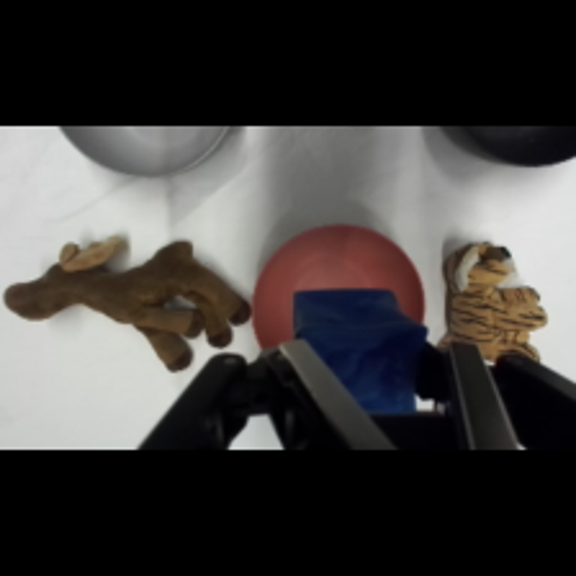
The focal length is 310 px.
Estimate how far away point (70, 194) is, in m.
0.35
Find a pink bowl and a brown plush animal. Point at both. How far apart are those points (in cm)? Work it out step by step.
Pink bowl: at (333, 273), depth: about 36.2 cm
Brown plush animal: at (135, 291), depth: about 31.2 cm
Gap across the image: about 20.7 cm
Depth gap = 36.2 - 31.2 = 5.0 cm
Straight-line distance = sqrt(gap across the image^2 + depth gap^2) = sqrt(20.7^2 + 5.0^2) = 21.3 cm
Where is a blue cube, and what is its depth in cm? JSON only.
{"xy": [358, 345], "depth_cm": 12.2}
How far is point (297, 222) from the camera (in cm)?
35.5
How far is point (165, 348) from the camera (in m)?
0.36
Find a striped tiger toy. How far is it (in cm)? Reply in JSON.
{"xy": [489, 304], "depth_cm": 32.3}
